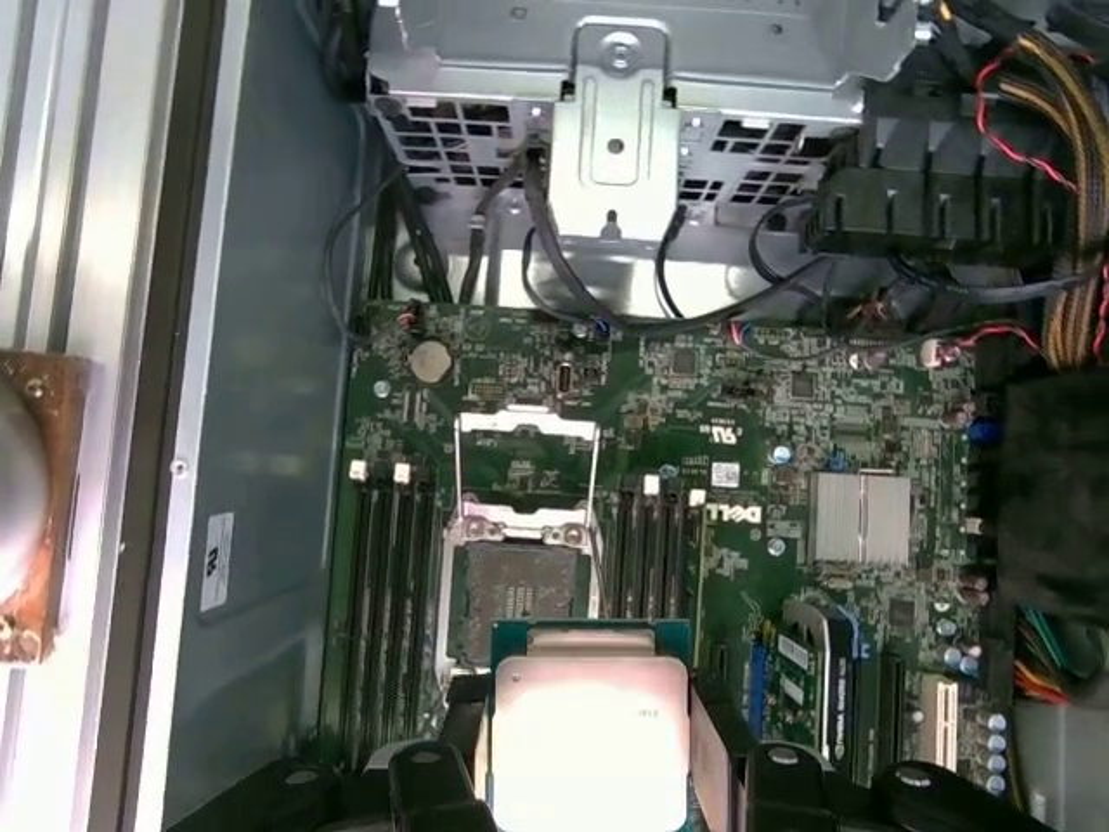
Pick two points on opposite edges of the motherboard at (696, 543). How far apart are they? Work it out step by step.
True span ≈ 30.1 cm
Edges: (334, 535), (963, 550)
Apparent span = sqrt((963 - 334)^2 + (550 - 535)^2) = 629 px
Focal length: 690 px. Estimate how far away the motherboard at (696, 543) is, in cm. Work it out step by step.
Distance from the camera = focal length * true span / apparent span = 690 * 30.1 / 629 = 33.0 cm
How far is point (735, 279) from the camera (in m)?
0.352
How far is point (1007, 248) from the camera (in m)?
0.268
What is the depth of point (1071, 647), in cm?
27.8
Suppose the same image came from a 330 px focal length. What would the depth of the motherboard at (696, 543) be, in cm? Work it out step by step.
Distance from the camera = focal length * true span / apparent span = 330 * 30.1 / 629 = 15.8 cm
